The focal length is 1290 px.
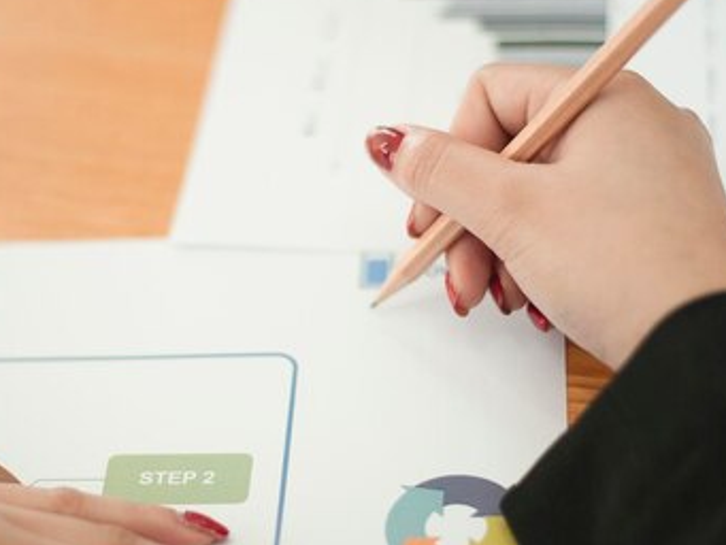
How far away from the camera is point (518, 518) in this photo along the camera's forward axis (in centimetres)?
49

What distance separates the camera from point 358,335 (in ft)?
1.91

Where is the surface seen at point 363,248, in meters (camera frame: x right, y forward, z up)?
(0.00, 0.62, 0.01)

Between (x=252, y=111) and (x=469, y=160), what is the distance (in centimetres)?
18

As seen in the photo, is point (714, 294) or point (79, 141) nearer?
point (714, 294)

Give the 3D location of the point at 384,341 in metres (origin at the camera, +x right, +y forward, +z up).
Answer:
(0.01, 0.58, -0.03)

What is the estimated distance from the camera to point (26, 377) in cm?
58

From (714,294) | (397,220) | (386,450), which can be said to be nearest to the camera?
(714,294)

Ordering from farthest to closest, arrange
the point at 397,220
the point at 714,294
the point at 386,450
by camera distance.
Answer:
1. the point at 397,220
2. the point at 386,450
3. the point at 714,294

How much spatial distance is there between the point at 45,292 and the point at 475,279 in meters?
0.21

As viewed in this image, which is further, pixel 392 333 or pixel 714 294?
pixel 392 333

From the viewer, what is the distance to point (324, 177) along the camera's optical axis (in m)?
0.65

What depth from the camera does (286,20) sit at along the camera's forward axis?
734 millimetres

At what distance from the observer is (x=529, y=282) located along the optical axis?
20.9 inches

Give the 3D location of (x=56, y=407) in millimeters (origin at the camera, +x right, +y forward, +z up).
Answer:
(-137, 567, -60)

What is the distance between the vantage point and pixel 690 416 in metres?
0.43

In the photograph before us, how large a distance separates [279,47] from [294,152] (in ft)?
0.27

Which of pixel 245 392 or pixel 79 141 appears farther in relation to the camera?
pixel 79 141

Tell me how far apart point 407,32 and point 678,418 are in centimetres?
34

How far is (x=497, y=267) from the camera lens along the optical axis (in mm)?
571

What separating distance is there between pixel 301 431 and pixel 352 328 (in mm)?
61

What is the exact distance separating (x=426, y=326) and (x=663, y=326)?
151mm

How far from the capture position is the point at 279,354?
1.90 feet
